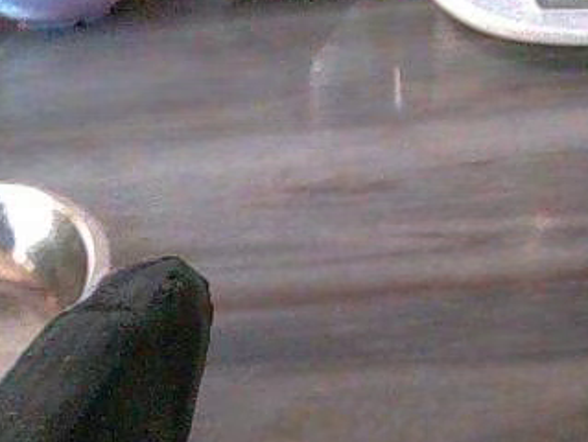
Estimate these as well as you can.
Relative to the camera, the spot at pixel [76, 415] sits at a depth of 7 cm.
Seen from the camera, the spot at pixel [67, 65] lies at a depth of 48 cm.
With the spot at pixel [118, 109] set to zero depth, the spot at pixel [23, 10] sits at 13 cm.
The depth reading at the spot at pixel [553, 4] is 37 cm.
